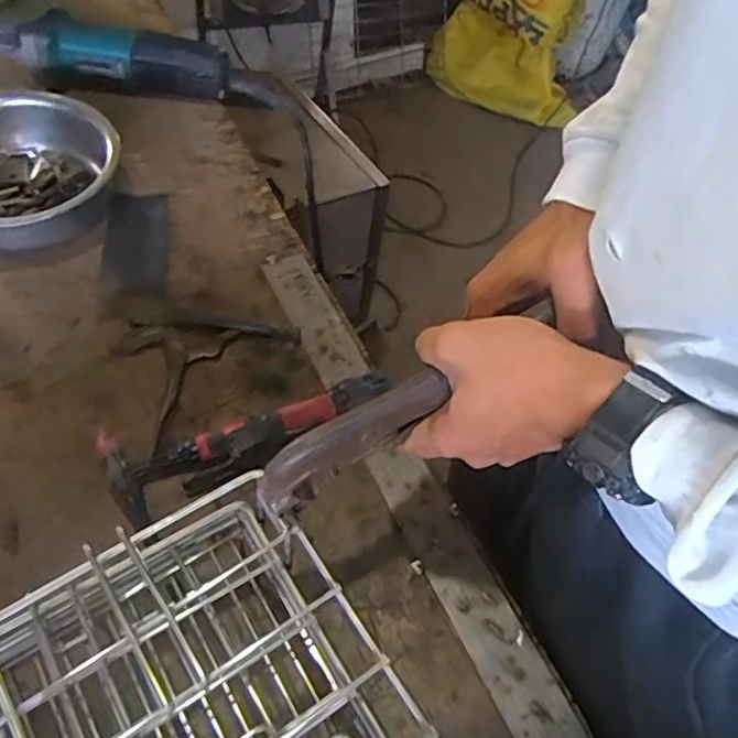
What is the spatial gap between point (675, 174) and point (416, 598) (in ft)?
1.150

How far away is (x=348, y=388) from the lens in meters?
0.575

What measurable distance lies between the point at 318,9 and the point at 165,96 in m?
1.023

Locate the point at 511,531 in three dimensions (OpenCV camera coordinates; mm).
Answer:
(111, 127, 508)

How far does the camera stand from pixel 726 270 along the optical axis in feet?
0.775

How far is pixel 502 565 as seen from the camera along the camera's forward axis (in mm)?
498

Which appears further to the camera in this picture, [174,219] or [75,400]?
[174,219]

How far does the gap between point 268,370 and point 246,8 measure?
4.155 ft

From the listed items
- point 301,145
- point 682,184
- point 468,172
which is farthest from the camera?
point 468,172

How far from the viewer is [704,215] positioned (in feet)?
0.792

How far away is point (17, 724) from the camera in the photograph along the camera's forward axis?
0.953 ft

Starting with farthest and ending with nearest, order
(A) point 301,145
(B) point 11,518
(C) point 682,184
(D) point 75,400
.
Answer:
(A) point 301,145, (D) point 75,400, (B) point 11,518, (C) point 682,184

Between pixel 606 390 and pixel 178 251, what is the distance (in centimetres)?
49.6

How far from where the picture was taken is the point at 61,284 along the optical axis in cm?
62.7

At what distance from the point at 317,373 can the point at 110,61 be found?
46.1 cm

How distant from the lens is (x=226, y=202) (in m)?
0.711

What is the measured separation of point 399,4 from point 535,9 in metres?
0.415

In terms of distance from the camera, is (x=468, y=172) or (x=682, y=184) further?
(x=468, y=172)

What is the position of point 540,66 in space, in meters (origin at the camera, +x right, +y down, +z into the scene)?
(0.511, -0.902, 1.942)

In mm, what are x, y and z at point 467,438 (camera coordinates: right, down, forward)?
(51, 37, 340)

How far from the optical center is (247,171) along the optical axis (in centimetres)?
74.0

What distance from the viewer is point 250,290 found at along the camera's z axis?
643 mm

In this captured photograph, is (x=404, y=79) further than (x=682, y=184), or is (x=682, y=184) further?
(x=404, y=79)
